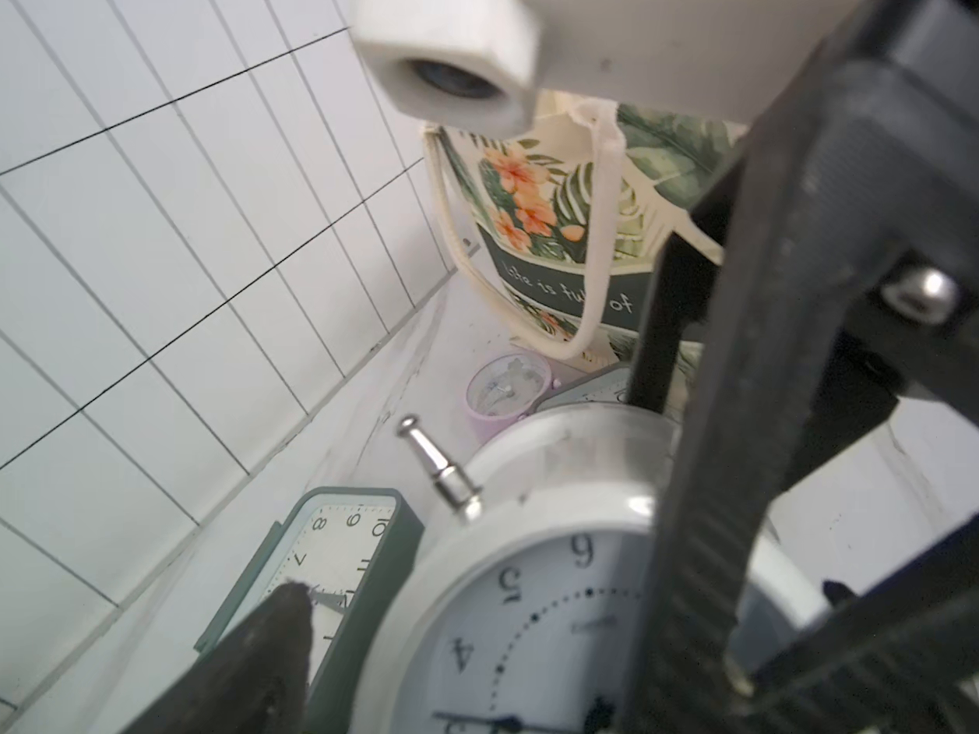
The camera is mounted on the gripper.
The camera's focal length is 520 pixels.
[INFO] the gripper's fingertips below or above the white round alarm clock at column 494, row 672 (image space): above
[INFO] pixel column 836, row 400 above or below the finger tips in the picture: above
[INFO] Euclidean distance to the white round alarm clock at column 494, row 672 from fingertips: 1.4 centimetres
